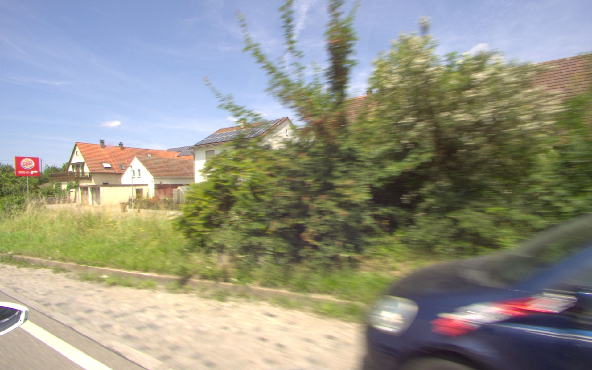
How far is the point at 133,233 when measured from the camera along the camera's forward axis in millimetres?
6797

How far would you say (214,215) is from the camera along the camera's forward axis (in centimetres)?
538

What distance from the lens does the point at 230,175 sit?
211 inches

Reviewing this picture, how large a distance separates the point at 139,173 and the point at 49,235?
39009 mm

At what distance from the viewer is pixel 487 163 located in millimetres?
5091

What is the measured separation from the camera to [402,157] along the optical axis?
6.31 metres

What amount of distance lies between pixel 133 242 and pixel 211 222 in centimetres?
214

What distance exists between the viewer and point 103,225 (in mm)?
7766

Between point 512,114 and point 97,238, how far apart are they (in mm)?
8703

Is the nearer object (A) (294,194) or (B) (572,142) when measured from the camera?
(A) (294,194)

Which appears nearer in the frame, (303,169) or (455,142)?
(303,169)

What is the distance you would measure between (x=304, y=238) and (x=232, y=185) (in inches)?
60.6

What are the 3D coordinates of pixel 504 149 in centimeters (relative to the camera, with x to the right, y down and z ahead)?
(379, -72, 549)

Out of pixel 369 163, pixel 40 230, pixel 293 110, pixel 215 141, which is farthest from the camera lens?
pixel 215 141

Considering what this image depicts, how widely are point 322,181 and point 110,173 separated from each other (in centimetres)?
5454

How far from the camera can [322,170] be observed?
462cm

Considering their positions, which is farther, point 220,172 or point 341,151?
point 220,172

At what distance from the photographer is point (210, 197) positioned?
5338mm

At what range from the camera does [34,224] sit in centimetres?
893

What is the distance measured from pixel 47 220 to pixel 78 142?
1965 inches

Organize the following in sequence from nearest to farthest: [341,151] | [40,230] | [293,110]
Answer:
[293,110] → [341,151] → [40,230]

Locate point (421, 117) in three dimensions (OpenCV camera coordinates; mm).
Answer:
(2273, -1287, 5496)

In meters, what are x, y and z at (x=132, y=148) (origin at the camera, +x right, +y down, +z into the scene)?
(-30.59, -7.60, 56.61)
